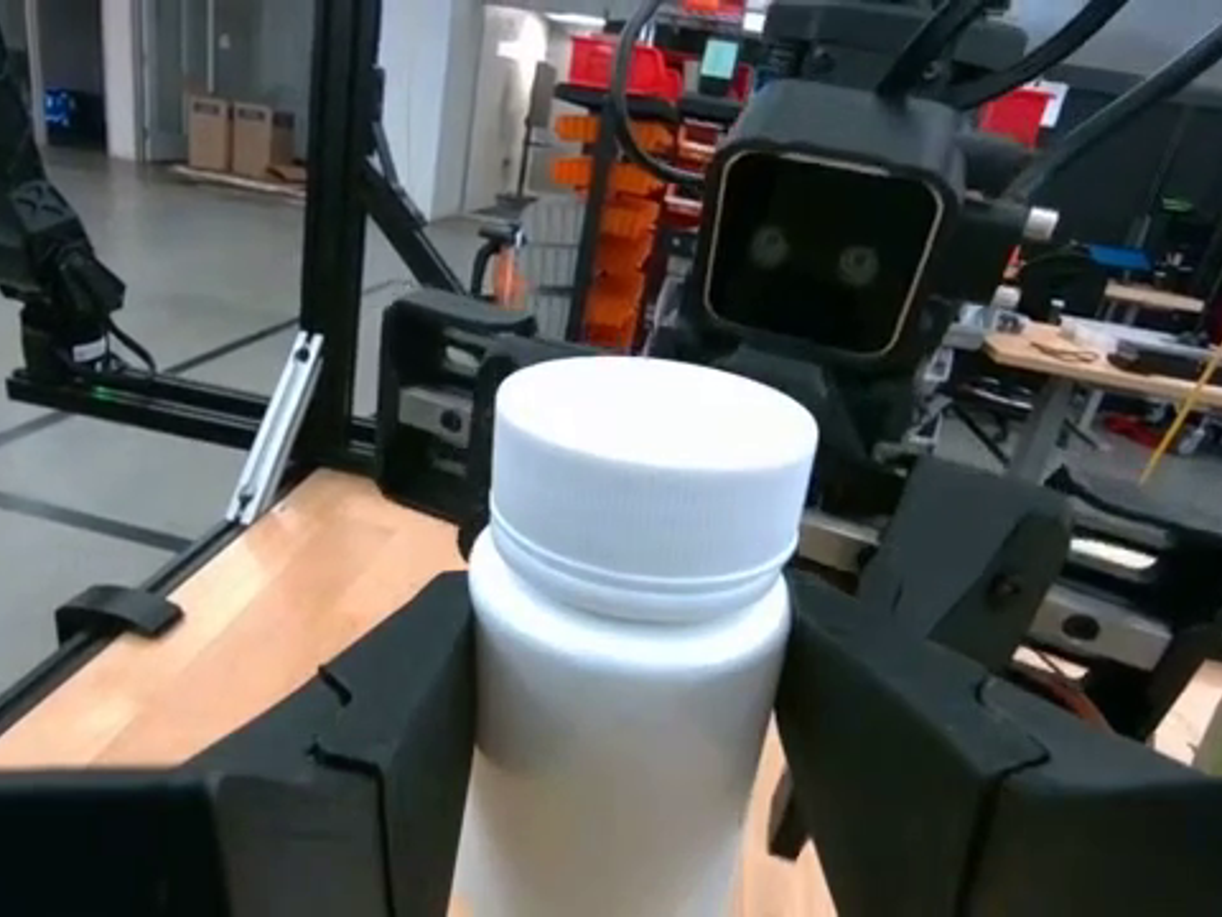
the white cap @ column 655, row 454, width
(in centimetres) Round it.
3 centimetres
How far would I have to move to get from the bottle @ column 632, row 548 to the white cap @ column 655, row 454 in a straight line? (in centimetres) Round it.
1 centimetre
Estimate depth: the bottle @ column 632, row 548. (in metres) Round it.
0.08 metres
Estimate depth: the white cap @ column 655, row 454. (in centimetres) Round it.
8 centimetres
